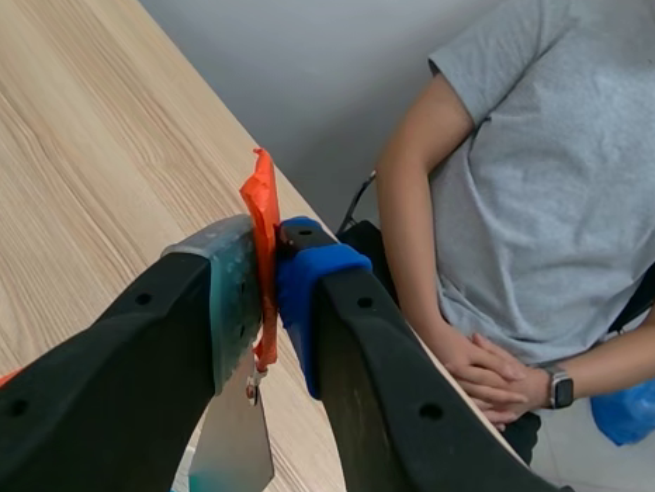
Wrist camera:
The distance between the lens and the spot at pixel x=58, y=339 is 39.9 centimetres.
The spot at pixel x=571, y=433 is at a depth of 174.3 centimetres.
The scene depth at the spot at pixel x=335, y=187 is 118.7 centimetres.
Relative to the camera, the spot at pixel x=61, y=307 sits at a depth of 41.4 centimetres.
In this image, the depth of the spot at pixel x=609, y=218 is roughly 75.7 centimetres.
The spot at pixel x=505, y=9 appears at a camera distance of 79.7 centimetres.
The estimated depth of the spot at pixel x=582, y=177 from the camera is 75.1 centimetres.
